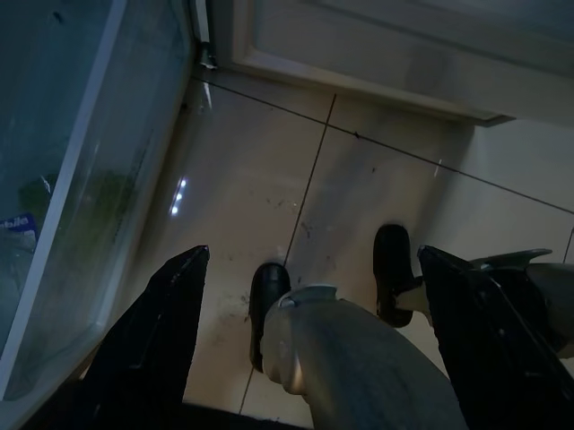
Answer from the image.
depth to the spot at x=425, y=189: 68 cm
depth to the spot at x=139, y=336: 7 cm
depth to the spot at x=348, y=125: 66 cm
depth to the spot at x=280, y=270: 63 cm
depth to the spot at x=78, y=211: 34 cm
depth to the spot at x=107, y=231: 44 cm
